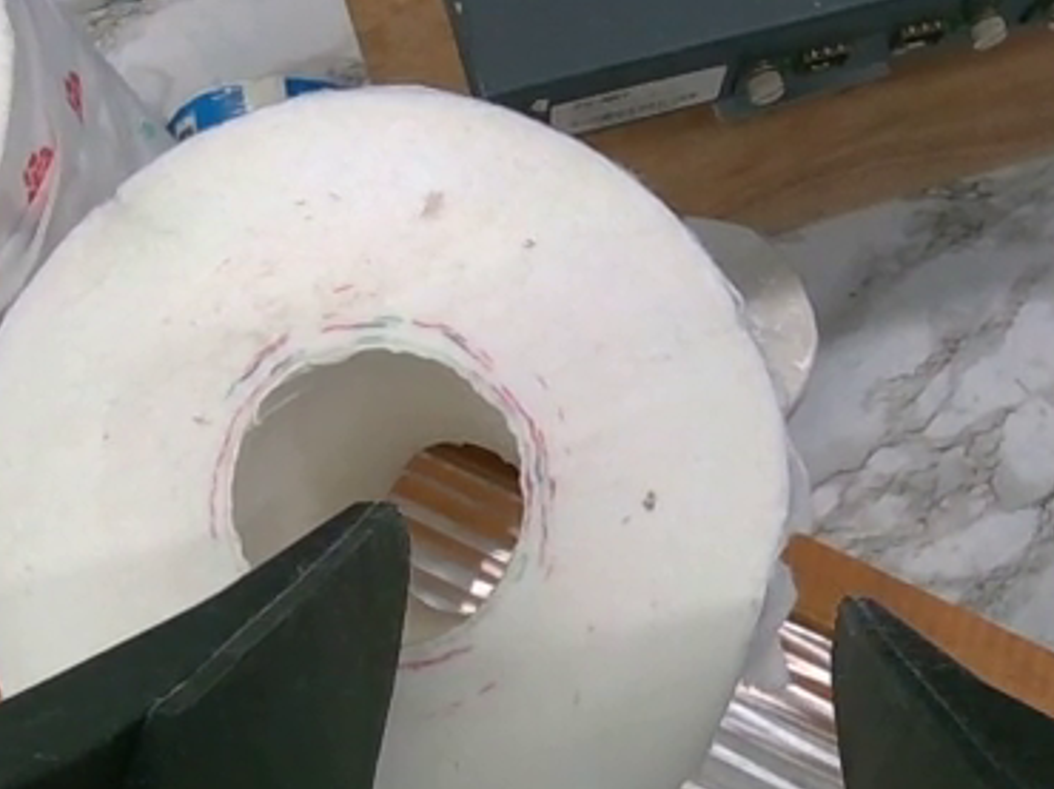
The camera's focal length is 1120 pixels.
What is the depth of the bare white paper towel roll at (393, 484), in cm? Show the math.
Actual size ≈ 10.4 cm
Endpoints: (57, 255), (723, 709)
Size in pixels = sqrt((723 - 57)^2 + (709 - 255)^2) = 806 px
Distance from the camera = focal length * actual size / size in pixels = 1120 * 10.4 / 806 = 14.5 cm
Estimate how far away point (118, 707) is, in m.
0.087
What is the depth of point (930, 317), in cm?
59.5
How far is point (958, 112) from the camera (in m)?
0.608
